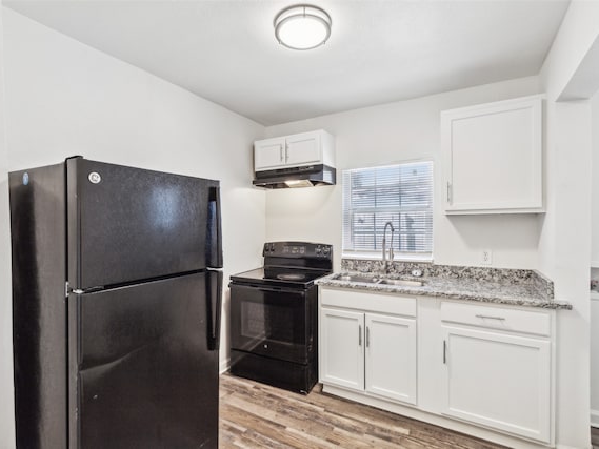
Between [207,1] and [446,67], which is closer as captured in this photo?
[207,1]

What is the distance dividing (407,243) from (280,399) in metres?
1.72

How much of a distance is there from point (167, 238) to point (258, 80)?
5.18ft

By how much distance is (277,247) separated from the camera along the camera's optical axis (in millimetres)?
3418

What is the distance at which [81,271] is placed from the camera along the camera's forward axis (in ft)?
3.65

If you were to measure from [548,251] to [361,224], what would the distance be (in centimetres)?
147

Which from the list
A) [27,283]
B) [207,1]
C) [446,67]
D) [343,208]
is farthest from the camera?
[343,208]

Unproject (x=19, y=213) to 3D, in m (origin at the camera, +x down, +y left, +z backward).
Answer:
(-0.05, 1.25, -1.36)

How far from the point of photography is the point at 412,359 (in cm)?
224

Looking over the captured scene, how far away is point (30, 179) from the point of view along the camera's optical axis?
1.30 m

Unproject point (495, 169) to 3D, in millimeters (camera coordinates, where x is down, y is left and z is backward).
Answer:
(-384, -1372, -2250)

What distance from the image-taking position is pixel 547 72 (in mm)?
2110

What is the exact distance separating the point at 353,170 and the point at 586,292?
77.0 inches

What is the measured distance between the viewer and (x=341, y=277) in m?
2.87

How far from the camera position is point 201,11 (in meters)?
1.61

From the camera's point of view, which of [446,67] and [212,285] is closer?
[212,285]

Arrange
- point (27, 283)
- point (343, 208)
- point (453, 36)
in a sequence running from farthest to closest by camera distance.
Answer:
point (343, 208)
point (453, 36)
point (27, 283)

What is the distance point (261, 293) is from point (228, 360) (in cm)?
80

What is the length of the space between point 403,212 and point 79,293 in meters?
2.56

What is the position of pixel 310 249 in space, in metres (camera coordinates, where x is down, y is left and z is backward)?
(0.26, -0.11, -3.26)

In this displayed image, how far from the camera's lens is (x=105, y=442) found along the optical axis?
118cm

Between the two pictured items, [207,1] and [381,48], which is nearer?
[207,1]

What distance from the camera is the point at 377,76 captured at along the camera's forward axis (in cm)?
238
